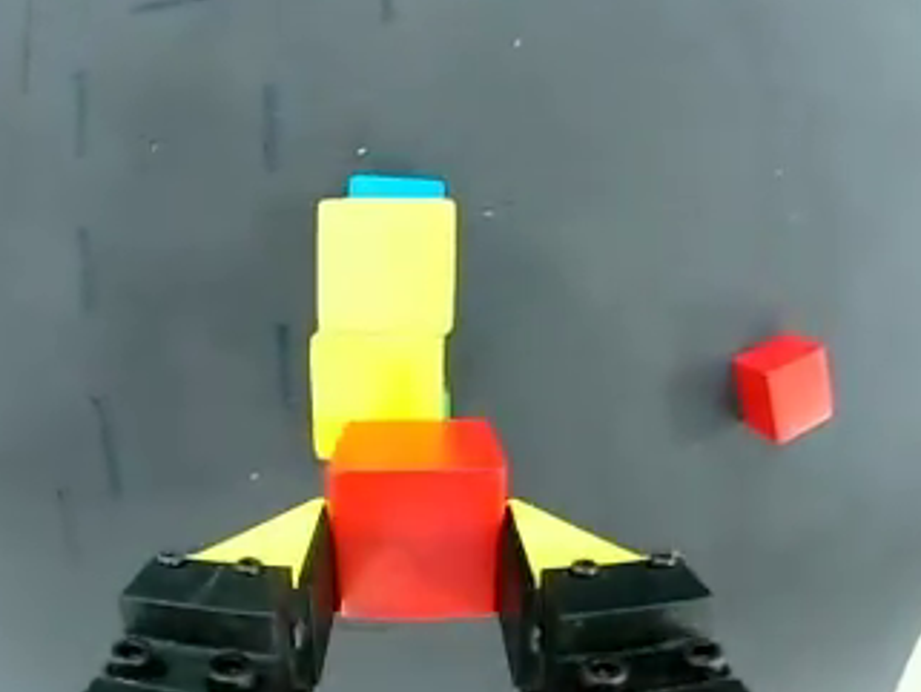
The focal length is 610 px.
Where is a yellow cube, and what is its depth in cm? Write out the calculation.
Pixel: (383, 251)
Edge pixels: (317, 267), (454, 267)
Size in pixels = 454 − 317 = 137 px
True size ≈ 3.0 cm
Depth = focal length × true size ÷ size in pixels = 610 × 3.0 ÷ 137 = 13.4 cm
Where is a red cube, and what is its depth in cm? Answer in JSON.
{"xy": [417, 489], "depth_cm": 10.2}
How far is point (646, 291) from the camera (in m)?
0.221
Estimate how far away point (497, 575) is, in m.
0.103
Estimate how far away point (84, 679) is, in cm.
24.2
